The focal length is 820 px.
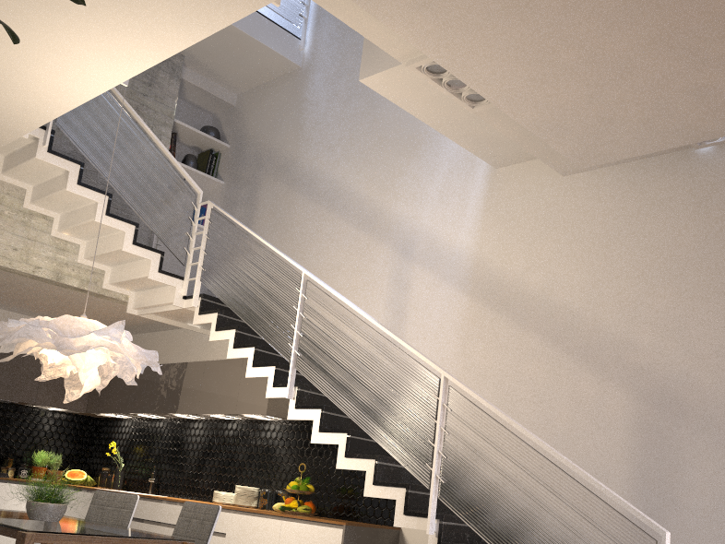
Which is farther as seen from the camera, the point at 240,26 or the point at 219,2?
the point at 240,26

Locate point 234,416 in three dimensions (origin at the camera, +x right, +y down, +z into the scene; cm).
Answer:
(-121, 136, 764)

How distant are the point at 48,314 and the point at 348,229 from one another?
3.87m

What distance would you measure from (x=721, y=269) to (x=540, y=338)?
1305 mm

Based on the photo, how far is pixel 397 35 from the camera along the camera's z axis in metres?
4.60

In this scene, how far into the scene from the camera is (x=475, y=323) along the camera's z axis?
626 centimetres

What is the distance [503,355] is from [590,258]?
939 millimetres

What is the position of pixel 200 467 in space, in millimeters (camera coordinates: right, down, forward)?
(-1642, 1982, 8142)

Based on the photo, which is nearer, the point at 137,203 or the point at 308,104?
the point at 137,203

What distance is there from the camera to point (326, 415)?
5.85 m

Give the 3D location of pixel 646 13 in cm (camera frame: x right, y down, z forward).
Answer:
(133, -121, 395)

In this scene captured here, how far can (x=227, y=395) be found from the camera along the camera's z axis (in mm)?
7594

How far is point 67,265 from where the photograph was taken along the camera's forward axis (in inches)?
302

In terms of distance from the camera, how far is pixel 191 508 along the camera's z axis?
17.3 ft

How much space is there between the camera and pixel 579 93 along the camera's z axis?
471cm

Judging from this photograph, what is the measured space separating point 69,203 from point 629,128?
4797 mm

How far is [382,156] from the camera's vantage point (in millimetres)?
7563

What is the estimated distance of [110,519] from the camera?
5.59m

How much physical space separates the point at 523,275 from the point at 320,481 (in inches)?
98.6

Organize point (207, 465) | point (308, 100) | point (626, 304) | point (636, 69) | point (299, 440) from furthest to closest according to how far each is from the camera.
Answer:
point (308, 100) > point (207, 465) > point (299, 440) > point (626, 304) > point (636, 69)

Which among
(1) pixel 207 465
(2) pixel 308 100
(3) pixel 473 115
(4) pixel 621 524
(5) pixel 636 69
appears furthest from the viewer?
(2) pixel 308 100

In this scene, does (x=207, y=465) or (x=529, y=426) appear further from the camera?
(x=207, y=465)

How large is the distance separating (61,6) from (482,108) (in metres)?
2.52
